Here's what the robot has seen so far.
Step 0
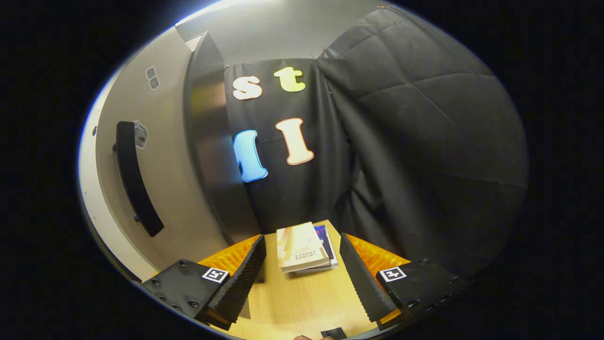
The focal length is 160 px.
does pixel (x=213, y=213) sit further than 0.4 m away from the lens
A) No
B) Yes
A) No
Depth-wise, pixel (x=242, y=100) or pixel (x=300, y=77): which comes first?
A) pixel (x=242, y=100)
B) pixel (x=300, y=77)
A) pixel (x=242, y=100)
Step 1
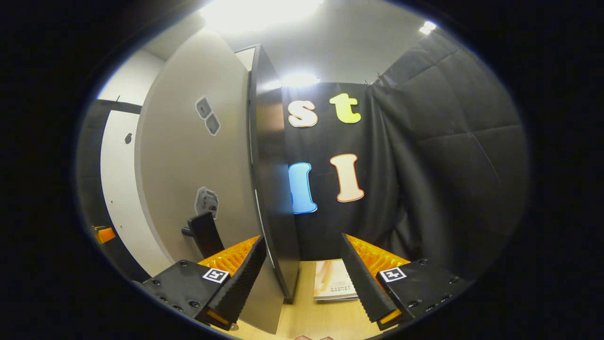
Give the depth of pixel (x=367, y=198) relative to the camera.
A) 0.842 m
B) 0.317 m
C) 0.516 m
A) 0.842 m
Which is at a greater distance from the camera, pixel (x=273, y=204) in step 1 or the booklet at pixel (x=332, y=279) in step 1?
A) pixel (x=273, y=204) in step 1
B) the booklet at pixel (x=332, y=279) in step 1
B) the booklet at pixel (x=332, y=279) in step 1
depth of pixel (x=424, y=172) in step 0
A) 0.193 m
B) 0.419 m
B) 0.419 m
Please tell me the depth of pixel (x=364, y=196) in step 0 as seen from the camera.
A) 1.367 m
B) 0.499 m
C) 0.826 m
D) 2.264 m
C) 0.826 m
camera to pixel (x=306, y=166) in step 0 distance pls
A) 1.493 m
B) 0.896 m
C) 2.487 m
B) 0.896 m
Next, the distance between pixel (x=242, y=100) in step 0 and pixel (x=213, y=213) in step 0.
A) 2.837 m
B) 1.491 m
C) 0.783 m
C) 0.783 m
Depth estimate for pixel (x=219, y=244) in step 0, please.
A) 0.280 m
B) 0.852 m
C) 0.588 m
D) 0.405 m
A) 0.280 m
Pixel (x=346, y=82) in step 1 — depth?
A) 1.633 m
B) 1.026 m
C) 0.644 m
B) 1.026 m
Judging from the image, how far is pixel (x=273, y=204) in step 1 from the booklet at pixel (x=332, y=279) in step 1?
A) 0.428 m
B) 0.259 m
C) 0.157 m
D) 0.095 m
A) 0.428 m
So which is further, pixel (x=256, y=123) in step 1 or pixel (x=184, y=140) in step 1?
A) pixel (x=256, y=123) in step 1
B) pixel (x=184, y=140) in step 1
A) pixel (x=256, y=123) in step 1
